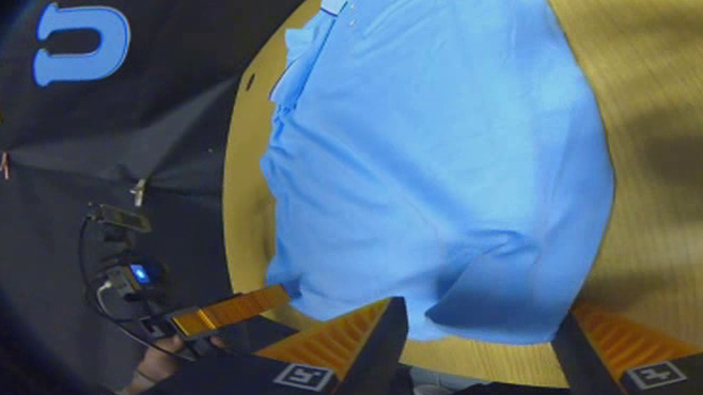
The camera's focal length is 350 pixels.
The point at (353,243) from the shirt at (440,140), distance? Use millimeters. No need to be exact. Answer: approx 128 millimetres
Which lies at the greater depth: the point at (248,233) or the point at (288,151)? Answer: The point at (248,233) sits farther back.
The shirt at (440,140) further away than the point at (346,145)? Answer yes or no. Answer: No
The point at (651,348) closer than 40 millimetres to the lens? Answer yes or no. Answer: No
